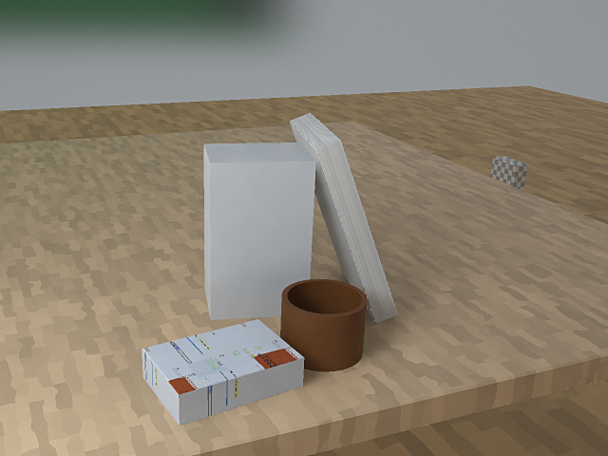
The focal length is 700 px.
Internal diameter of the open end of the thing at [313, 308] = 67 mm
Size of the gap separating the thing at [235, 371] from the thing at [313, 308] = 11 mm
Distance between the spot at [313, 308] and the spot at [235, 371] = 139 mm
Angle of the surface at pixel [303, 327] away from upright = 0 deg
